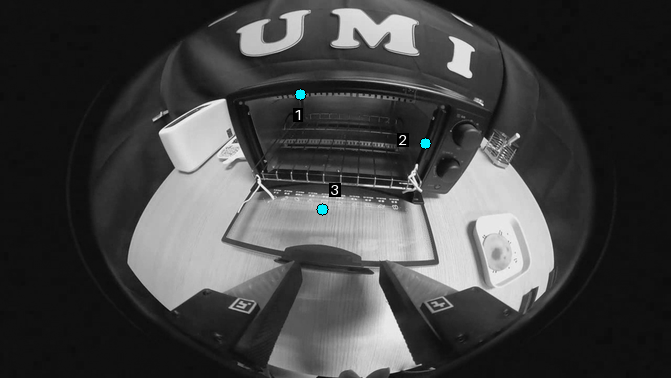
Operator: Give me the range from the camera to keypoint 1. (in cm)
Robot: 15.3 centimetres
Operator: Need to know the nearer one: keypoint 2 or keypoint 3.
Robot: keypoint 2
